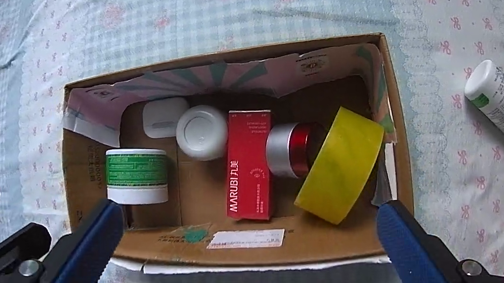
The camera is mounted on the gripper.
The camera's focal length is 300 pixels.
answer left or right: which way must the yellow tape roll move to be horizontally centred in the image?
left
If the robot picked up the white lid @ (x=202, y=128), which horizontal direction would it need to carry it to reach the yellow tape roll?
right
With the yellow tape roll as the goal, is the required motion of the white bottle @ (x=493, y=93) to the left or to the right in the image?
left
Direction check: does moving the box @ (x=172, y=234) to the white bottle mean going left or right in the image?
right
